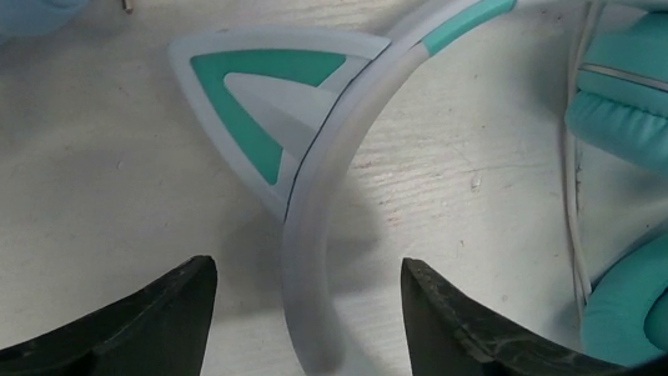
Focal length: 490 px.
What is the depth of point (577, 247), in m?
0.181
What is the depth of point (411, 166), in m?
0.160
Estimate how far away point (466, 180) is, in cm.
16.5
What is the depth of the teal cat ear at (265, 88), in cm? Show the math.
Physical size ≈ 3.9 cm
Edge pixels: (184, 39), (323, 123)
Size in the image = √((323 − 184)² + (123 − 39)²) = 162 px
Distance = focal length × physical size / size in the image = 490 × 3.9 / 162 = 11.8 cm
